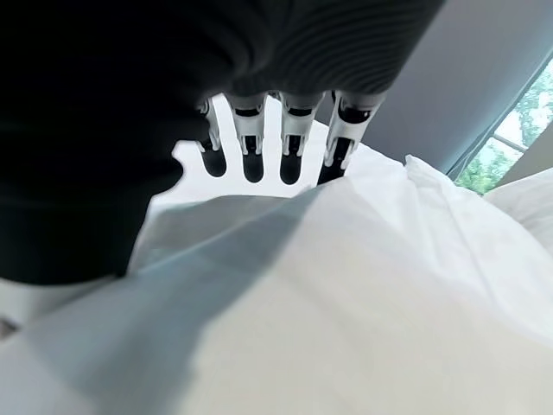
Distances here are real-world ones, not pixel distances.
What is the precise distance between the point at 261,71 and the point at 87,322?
9.8cm

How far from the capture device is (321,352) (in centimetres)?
14.1

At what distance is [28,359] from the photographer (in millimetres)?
88

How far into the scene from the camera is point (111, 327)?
9.7 cm

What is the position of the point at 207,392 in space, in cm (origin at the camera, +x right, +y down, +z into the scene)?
(-2.2, 6.7, 10.7)

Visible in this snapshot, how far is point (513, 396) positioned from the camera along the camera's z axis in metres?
0.155

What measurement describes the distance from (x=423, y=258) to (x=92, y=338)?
235 millimetres

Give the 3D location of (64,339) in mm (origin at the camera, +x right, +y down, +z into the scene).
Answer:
(-67, 40, 91)

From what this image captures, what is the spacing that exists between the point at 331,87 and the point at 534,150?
1.066 metres

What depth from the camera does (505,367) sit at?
0.165m

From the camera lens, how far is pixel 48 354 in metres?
0.090

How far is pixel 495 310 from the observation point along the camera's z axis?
7.77 inches

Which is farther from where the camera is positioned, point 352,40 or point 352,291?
point 352,291

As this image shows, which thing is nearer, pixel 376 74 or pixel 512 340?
pixel 376 74

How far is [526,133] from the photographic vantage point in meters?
1.176

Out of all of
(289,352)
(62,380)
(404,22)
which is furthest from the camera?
(289,352)

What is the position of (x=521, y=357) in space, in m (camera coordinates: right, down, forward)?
(0.164, 0.087, 0.171)

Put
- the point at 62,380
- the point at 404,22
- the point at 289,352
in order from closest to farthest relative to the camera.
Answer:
the point at 404,22 → the point at 62,380 → the point at 289,352

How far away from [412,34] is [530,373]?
21.2 centimetres

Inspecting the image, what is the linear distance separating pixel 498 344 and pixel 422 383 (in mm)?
76

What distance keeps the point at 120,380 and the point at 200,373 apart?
0.029 meters

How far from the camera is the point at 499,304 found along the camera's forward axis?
8.91 inches

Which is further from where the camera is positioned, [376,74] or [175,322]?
[175,322]
